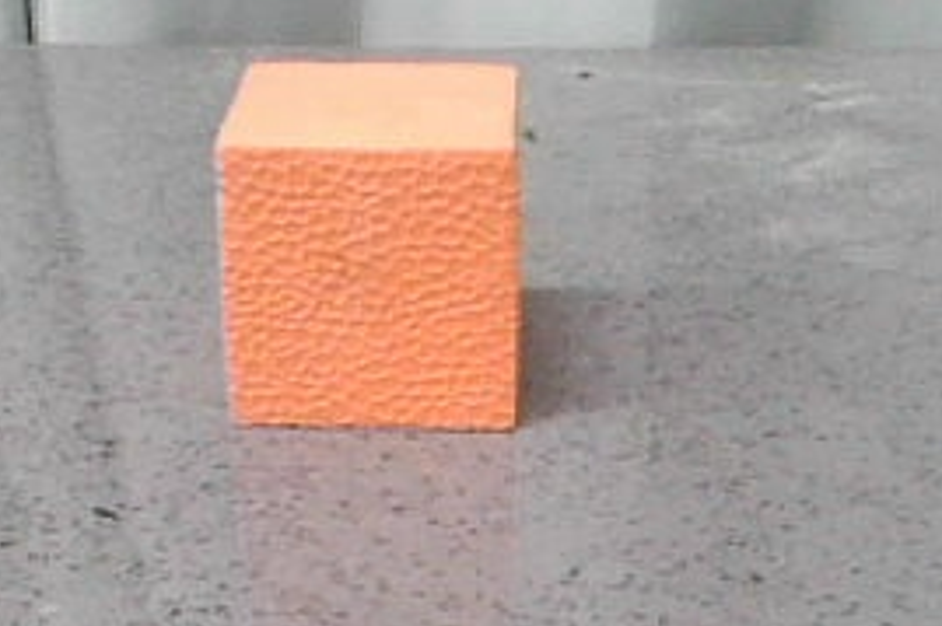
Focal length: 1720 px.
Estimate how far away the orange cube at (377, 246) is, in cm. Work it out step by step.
True span ≈ 5.9 cm
Endpoints: (222, 246), (520, 246)
Span in pixels = 520 - 222 = 298 px
Distance from the camera = focal length * true span / span in pixels = 1720 * 5.9 / 298 = 34.1 cm
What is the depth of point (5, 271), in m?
0.447
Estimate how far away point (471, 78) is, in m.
0.377
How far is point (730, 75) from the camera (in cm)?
61.6
